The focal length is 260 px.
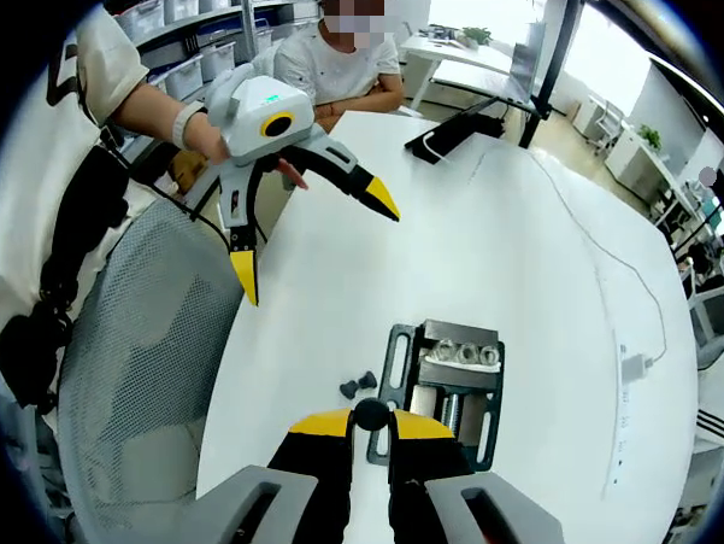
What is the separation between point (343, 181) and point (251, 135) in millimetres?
102

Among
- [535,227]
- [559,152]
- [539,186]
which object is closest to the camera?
[535,227]

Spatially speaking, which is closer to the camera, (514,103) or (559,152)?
(514,103)

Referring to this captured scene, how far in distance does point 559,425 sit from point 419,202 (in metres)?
0.37

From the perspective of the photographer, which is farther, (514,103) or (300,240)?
(514,103)

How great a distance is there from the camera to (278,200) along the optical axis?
4.491ft

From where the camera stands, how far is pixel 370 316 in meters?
0.28

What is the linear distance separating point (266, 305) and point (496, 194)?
40.4 centimetres

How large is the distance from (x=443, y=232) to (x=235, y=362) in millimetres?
315

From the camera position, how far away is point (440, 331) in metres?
0.23

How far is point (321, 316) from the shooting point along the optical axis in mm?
278

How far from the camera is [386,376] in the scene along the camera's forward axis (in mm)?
242

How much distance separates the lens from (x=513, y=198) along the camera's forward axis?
38.8 cm

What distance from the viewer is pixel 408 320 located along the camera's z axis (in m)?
0.28

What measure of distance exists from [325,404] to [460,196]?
1.173 ft

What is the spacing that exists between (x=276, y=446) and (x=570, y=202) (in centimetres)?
66.7

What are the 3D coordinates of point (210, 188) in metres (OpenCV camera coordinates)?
(-0.941, -0.530, 1.328)

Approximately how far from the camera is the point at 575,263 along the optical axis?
12.71 inches

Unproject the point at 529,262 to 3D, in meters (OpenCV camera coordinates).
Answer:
(0.247, -0.018, 0.320)

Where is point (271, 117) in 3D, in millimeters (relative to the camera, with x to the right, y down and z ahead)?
(-66, -113, 153)

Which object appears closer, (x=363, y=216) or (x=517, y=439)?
(x=517, y=439)

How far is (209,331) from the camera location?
0.887ft

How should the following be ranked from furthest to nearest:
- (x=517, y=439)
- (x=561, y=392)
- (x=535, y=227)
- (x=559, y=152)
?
(x=559, y=152) → (x=535, y=227) → (x=561, y=392) → (x=517, y=439)
